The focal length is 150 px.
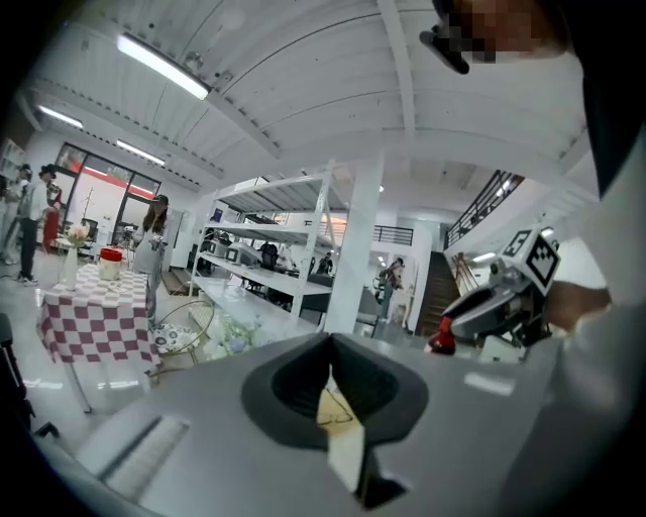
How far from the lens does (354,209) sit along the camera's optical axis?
1.371 meters

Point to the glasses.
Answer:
(332, 416)

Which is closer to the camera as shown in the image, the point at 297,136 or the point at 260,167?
the point at 297,136

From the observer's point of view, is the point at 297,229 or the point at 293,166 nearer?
the point at 297,229

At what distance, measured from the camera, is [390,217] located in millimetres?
7101

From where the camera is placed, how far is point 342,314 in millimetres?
1254

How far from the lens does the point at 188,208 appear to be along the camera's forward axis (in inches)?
136.95

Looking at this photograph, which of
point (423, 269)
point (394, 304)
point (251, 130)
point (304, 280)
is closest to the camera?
point (304, 280)

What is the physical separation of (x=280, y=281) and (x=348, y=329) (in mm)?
751

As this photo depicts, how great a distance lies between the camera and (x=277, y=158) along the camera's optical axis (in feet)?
6.824

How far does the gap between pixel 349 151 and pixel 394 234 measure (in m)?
6.208

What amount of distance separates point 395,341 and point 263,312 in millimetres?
2065

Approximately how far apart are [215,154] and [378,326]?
4.803m

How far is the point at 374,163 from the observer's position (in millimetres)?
1389

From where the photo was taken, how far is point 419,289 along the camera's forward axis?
2.696 m

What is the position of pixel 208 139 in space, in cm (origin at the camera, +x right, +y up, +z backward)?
(-207.7, 207.3, -186.2)

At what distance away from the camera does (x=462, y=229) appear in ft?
13.221

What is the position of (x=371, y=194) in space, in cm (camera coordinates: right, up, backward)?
(43.7, 60.6, -136.5)
